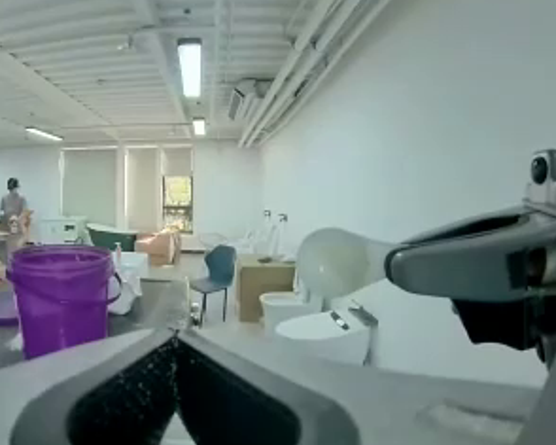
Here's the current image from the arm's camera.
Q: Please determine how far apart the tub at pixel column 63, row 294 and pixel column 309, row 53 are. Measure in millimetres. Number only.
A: 2407
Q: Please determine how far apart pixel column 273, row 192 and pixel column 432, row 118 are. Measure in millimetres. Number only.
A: 3502
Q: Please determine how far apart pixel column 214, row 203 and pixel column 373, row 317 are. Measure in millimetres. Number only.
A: 3463
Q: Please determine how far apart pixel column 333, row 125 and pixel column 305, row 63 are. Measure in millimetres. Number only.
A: 674
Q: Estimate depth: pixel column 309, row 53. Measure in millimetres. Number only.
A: 2148
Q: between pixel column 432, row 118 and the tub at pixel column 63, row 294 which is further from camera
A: pixel column 432, row 118
